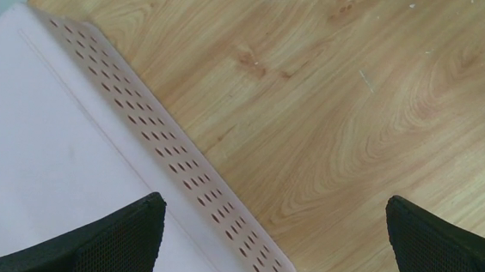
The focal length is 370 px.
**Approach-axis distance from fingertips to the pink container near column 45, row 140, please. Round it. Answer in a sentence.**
Depth-wise, along the approach, the pink container lies in front of the fingers by 3 inches.

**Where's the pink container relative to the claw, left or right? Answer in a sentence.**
With the gripper as reference, the pink container sits to the left.

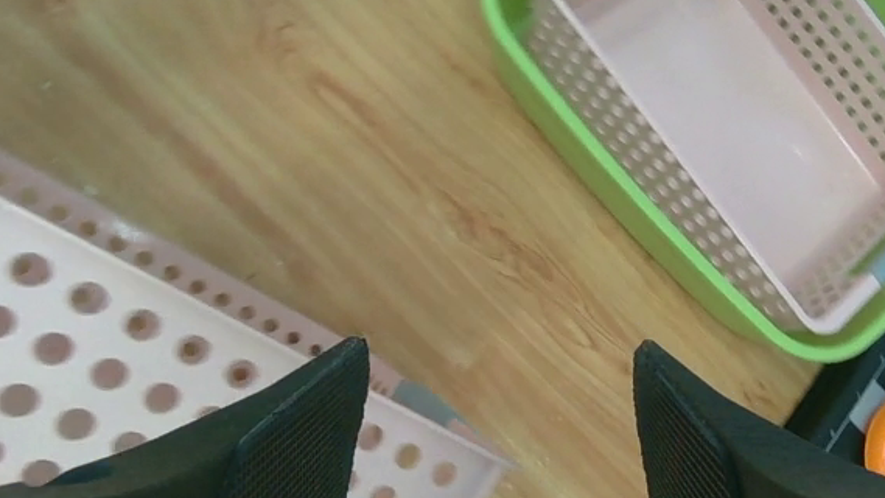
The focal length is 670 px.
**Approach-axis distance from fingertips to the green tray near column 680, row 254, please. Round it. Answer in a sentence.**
Depth-wise, along the approach, the green tray lies in front of the fingers by 7 inches.

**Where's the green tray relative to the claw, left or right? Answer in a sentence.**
With the gripper as reference, the green tray sits to the right.

